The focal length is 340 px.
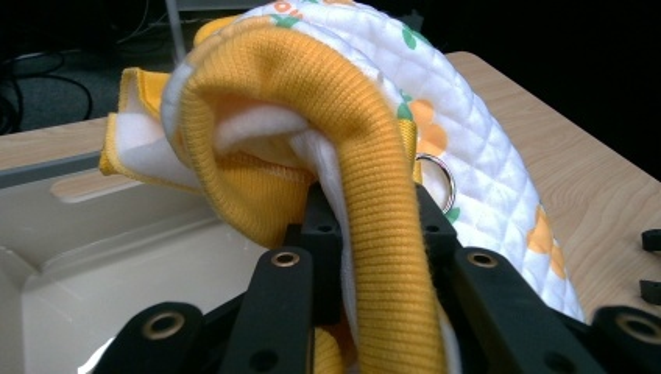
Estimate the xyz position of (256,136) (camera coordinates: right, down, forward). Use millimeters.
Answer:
(-20, -13, 89)

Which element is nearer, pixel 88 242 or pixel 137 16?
pixel 88 242

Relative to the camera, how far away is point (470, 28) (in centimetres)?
107.4

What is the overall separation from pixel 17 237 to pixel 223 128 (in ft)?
0.77

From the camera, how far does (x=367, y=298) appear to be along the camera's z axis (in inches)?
2.77

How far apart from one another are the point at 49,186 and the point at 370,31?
230mm

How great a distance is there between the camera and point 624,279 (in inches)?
12.93

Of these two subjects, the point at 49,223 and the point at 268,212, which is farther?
the point at 49,223

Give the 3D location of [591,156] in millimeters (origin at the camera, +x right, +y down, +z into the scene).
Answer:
(353, -42, 454)

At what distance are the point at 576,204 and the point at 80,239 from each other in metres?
0.49

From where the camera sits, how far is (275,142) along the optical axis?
0.303ft

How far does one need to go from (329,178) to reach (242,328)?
1.59 inches

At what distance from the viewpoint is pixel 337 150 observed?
81 millimetres

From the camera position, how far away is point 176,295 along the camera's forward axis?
0.25m

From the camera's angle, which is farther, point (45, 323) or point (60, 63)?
point (60, 63)

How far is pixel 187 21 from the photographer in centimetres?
165.9

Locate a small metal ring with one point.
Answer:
[437,179]

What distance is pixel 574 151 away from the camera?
1.495 feet
